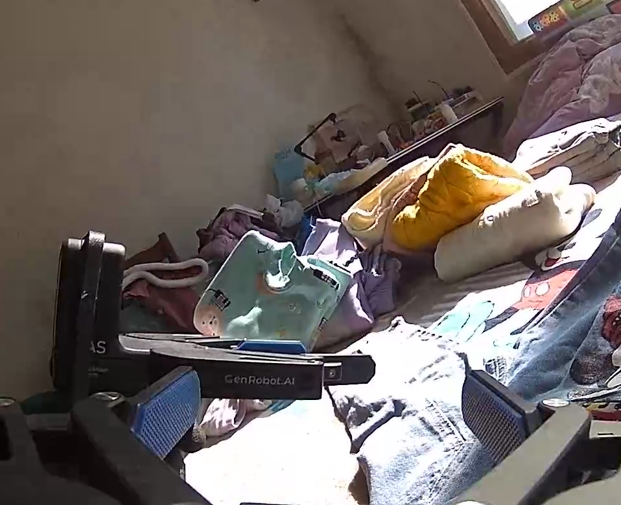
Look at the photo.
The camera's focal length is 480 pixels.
Operator: How far does the spot at pixel x=435, y=189 lie from the point of view of this shot in metres? No need to be exact.
Robot: about 0.7 meters
Operator: Which is farther from the spot the photo was taken from, the spot at pixel x=594, y=175 or the spot at pixel x=8, y=58?
Robot: the spot at pixel x=8, y=58
Operator: Guess how far the spot at pixel x=454, y=105 is from the lens. Use metres. No need to be exact.
Robot: about 2.0 meters
Operator: I need to know which of the spot at pixel x=208, y=146 and the spot at pixel x=367, y=449 is farther from the camera.
Robot: the spot at pixel x=208, y=146
Operator: In this picture, how far from the camera is the spot at pixel x=594, y=117 in metres? No need to be exact.
Robot: about 1.3 meters
Operator: What is the distance between the spot at pixel x=454, y=105 and the spot at pixel x=594, y=117, measured point to point in metres? No need to be exact.
Robot: about 0.8 meters
